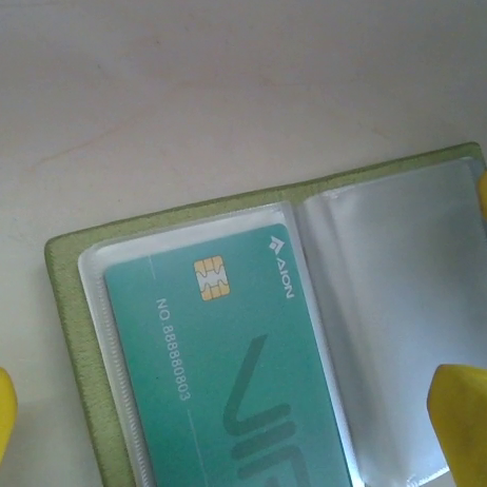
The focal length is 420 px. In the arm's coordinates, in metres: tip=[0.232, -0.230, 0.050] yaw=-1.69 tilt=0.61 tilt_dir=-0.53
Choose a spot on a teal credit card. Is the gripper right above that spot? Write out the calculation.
Teal credit card: at (232, 396)
Spot straight below the gripper: (203, 371)
Error right in the picture: about 0.008 m
Error up in the picture: about -0.007 m
Picture right, in the arm's axes = (cos(yaw), sin(yaw)) = (cos(-1.69), sin(-1.69)) = (-0.119, -0.993)
Picture up, in the arm's axes = (-sin(yaw), cos(yaw)) = (0.993, -0.119)
Move = error right * picture right + error up * picture up = 0.008 * (-0.119, -0.993) + (-0.007) * (0.993, -0.119) = (-0.008, -0.007) m
Goal = tip + move = (0.232, -0.230) + (-0.008, -0.007) = (0.224, -0.237) m
Distance to move = sqrt((-0.008)^2 + (-0.007)^2) = 0.011 m
Lined up (within 0.02 m)? 0.011 < 0.02, so yes
